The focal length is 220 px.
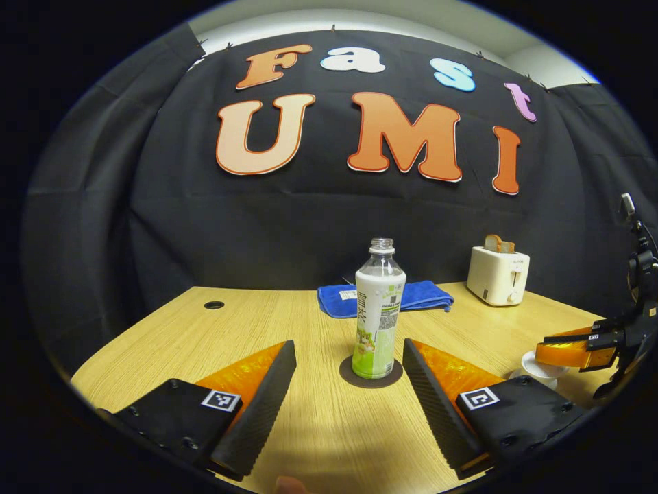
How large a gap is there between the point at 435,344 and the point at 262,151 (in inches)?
26.36

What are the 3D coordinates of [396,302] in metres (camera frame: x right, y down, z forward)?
(0.074, 0.070, 0.226)

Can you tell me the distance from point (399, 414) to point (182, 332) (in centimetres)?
42.2

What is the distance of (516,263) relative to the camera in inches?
16.48

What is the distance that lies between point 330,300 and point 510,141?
37.65 inches

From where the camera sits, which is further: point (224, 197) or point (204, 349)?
point (224, 197)

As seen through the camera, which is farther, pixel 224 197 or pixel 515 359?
pixel 224 197

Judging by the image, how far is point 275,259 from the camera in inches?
24.11

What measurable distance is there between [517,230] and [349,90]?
0.841m

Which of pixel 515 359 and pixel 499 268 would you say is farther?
pixel 499 268

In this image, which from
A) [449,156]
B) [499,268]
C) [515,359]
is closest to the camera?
[515,359]

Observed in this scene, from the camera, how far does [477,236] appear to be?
621mm

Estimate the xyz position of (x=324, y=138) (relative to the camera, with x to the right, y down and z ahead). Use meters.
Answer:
(-0.018, -0.343, 0.547)

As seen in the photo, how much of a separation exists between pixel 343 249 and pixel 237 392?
551 millimetres

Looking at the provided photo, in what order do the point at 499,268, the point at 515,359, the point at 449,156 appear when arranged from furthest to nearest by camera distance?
the point at 449,156
the point at 499,268
the point at 515,359

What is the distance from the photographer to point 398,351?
31.8 centimetres

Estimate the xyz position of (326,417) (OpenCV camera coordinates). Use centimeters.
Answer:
(-0.9, 22.5, 18.2)

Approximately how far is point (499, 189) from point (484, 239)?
224 mm

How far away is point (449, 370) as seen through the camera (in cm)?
8.8

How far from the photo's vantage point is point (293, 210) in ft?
1.921

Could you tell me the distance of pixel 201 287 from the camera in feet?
2.032

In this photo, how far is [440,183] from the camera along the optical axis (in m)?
0.587

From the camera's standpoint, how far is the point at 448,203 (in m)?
0.603
